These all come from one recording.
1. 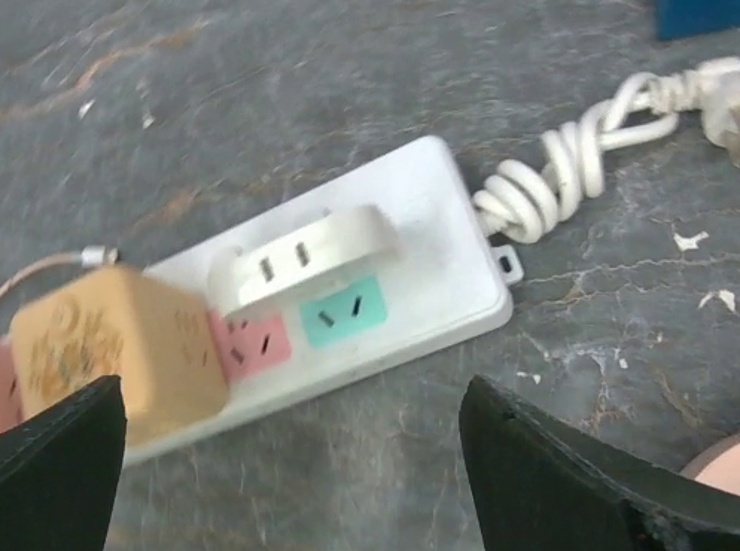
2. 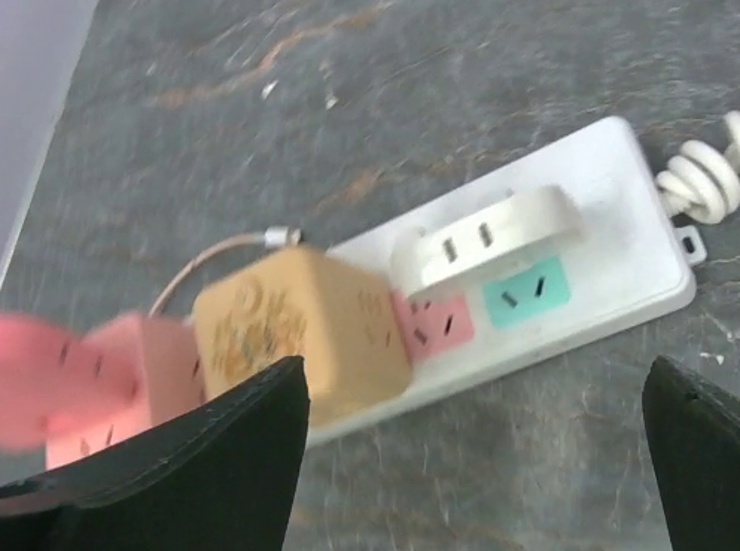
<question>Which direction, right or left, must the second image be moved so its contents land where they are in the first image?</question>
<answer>Left.</answer>
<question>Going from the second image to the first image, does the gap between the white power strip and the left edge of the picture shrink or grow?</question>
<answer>Shrink.</answer>
